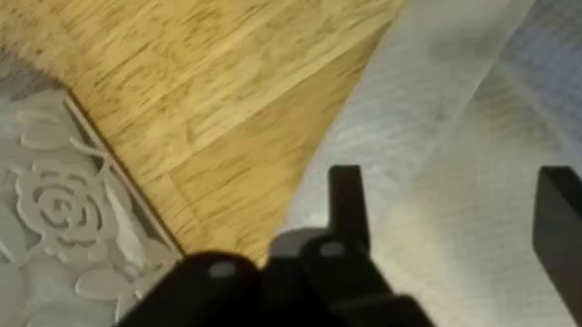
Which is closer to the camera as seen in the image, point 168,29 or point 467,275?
point 467,275

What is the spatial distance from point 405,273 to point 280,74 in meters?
0.099

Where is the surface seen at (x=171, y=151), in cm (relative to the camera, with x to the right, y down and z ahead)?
(-5.6, -0.6, 34.3)

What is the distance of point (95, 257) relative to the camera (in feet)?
1.036

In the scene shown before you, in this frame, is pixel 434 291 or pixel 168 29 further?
pixel 168 29

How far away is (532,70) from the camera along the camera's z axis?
251 mm

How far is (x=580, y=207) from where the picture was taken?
0.142 meters

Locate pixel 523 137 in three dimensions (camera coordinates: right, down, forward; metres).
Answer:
(0.085, -0.010, 0.263)

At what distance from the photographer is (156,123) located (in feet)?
1.122

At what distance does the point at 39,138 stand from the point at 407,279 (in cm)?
17.2

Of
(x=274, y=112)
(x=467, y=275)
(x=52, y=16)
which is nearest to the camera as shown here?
(x=467, y=275)

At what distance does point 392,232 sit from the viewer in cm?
29.2

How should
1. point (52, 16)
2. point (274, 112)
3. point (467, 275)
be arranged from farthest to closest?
point (52, 16), point (274, 112), point (467, 275)

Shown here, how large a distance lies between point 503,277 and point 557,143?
0.056 metres

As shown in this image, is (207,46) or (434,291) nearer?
(434,291)

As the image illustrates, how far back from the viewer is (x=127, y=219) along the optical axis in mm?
338

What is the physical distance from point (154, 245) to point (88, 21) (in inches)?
4.31

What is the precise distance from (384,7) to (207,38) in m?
0.082

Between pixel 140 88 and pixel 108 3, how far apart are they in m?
0.042

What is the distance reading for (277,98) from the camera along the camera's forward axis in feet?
1.037

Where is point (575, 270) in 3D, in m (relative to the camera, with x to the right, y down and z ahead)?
(0.056, 0.021, 0.141)

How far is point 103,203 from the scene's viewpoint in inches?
13.11

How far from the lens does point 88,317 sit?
0.299m
